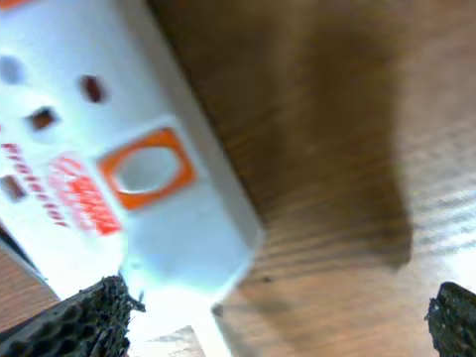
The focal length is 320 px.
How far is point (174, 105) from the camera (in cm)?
8.3
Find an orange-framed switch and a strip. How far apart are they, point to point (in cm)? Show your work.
Orange-framed switch: pixel (142, 171), depth ~ 8.2 cm
Strip: pixel (97, 149), depth ~ 8.0 cm
Gap in the image plane ~ 1.2 cm
Depth gap = 8.2 - 8.0 = 0.2 cm
Distance = sqrt(gap in the image plane**2 + depth gap**2) = sqrt(1.2**2 + 0.2**2) = 1.2 cm
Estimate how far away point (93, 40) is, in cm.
7.4
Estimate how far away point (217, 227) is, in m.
0.088
